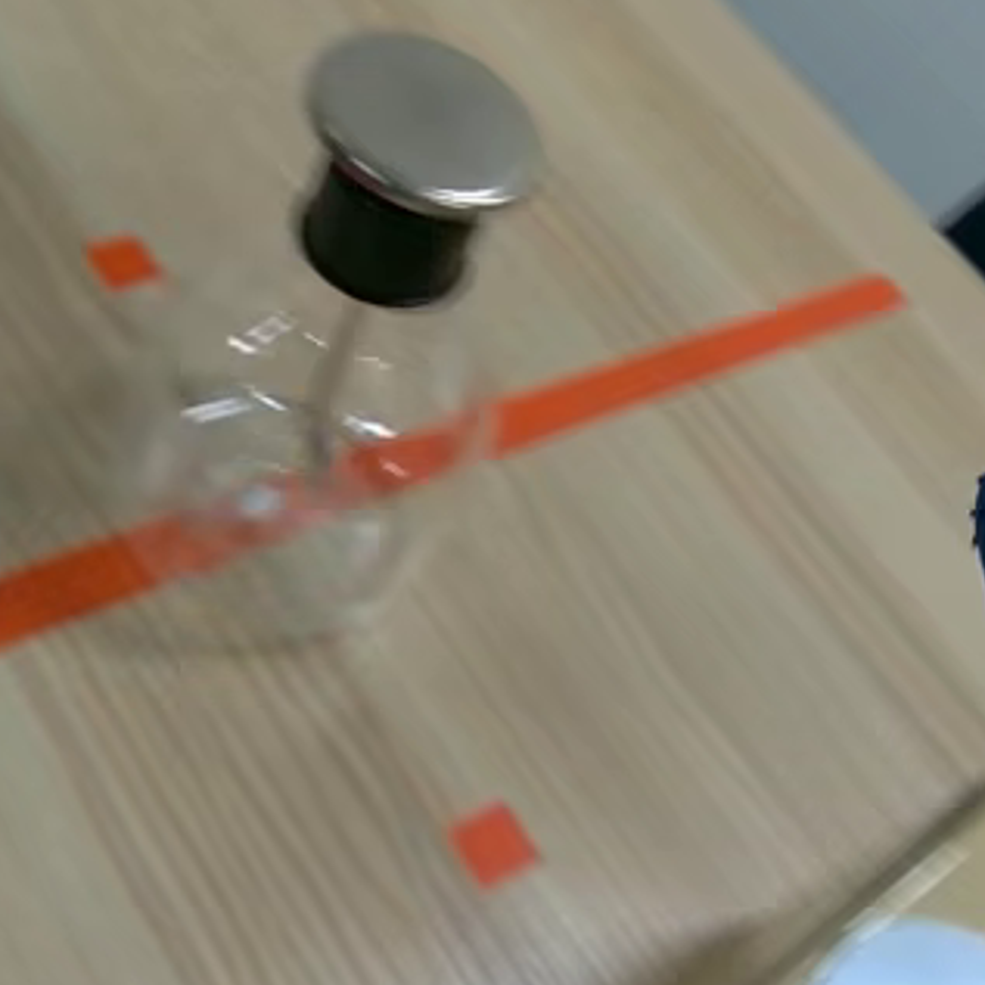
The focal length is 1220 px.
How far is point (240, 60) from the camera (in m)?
0.469
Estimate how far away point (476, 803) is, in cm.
33.0
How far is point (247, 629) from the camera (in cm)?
33.3
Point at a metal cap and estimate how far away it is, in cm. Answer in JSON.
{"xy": [414, 119], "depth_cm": 25.0}
